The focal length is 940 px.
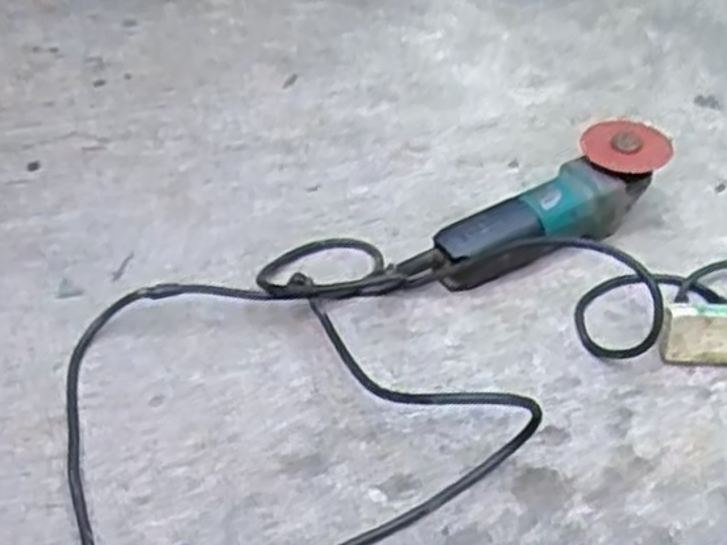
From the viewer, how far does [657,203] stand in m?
1.06

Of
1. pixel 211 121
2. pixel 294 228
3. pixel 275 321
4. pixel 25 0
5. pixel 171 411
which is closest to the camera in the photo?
pixel 171 411

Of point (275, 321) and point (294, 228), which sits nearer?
point (275, 321)

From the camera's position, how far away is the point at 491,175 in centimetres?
109.1

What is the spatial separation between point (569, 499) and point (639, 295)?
282 millimetres

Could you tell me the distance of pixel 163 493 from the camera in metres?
0.71

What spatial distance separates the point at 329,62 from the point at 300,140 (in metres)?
0.21

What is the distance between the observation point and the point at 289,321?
2.818 feet

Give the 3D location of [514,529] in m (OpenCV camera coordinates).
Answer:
(0.112, 0.191, 0.696)

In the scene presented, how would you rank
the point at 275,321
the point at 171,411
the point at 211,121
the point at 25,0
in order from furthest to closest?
the point at 25,0 > the point at 211,121 > the point at 275,321 > the point at 171,411

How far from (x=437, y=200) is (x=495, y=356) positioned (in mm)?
248

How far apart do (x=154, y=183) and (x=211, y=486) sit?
42.6cm

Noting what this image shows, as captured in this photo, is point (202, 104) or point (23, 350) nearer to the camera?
point (23, 350)

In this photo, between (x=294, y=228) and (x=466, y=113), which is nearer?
(x=294, y=228)

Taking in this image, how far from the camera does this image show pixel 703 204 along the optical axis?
1058 mm

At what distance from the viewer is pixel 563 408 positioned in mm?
796

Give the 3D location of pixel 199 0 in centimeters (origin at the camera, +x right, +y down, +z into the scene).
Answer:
(-24.4, -40.5, 140.3)

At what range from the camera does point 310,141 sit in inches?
43.95

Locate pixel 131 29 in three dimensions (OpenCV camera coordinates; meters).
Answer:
(-0.319, -0.333, 1.293)

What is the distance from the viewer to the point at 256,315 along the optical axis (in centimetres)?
86.0

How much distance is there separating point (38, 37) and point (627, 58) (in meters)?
0.82

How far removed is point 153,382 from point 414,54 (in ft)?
2.33

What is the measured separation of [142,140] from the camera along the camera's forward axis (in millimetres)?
1110
